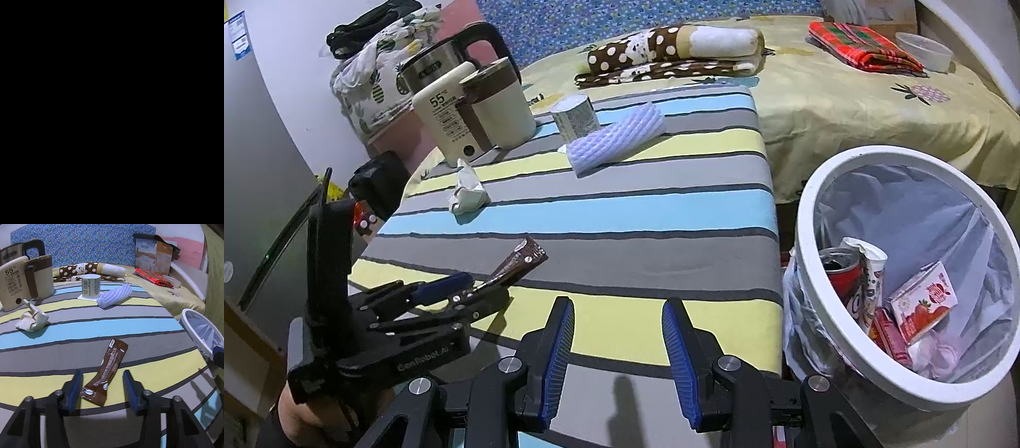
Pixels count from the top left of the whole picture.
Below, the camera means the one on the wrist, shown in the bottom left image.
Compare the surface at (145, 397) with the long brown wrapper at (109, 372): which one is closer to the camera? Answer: surface at (145, 397)
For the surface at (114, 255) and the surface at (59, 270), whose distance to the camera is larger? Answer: surface at (114, 255)
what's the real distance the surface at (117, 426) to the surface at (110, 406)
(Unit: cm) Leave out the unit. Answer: 2.5
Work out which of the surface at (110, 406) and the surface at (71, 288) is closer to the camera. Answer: surface at (110, 406)
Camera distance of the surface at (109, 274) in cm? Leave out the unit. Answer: 63.8
